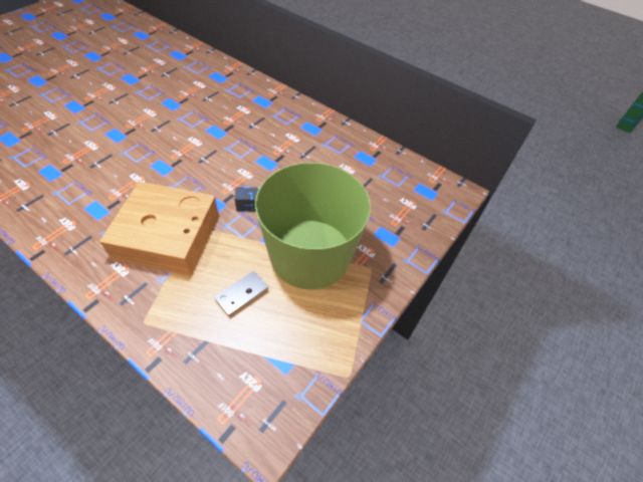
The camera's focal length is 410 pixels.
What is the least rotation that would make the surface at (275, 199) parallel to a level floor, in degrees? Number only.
84
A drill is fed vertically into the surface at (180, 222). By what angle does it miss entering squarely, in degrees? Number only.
0
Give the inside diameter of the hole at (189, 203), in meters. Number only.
0.04
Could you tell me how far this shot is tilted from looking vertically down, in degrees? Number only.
36
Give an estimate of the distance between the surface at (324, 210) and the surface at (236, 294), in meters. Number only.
0.25
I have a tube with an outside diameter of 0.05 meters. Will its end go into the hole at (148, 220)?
No.
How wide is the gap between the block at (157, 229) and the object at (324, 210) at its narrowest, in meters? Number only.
0.12
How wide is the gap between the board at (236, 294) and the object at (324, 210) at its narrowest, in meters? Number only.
0.03
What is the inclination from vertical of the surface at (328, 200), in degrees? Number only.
6
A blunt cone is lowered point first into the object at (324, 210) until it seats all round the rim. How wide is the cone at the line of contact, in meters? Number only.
0.20
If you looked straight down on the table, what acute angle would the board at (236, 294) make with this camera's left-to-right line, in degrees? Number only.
42
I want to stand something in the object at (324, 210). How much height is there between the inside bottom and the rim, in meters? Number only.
0.15
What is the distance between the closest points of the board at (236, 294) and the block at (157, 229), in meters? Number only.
0.08
